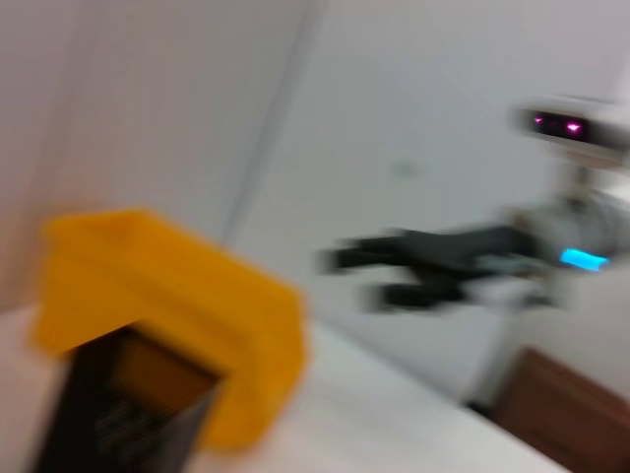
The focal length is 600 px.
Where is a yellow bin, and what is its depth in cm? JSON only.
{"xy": [121, 268], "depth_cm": 45.4}
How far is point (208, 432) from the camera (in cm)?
46.3
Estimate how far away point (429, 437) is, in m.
0.692
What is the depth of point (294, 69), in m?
0.840
